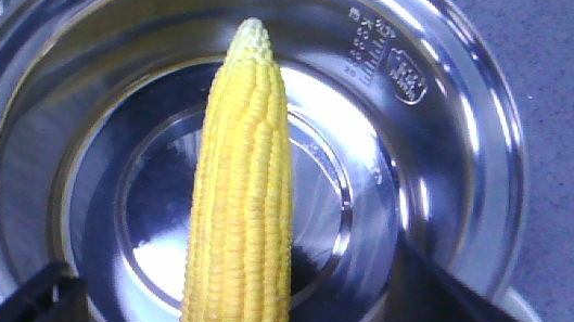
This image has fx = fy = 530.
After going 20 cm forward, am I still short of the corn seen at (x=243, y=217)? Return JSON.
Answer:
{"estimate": false}
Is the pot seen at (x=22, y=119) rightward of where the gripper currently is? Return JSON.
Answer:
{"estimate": false}
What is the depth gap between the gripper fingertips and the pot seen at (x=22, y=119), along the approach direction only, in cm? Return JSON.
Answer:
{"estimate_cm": 13.7}
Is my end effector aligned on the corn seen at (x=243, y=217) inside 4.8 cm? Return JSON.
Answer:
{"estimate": true}
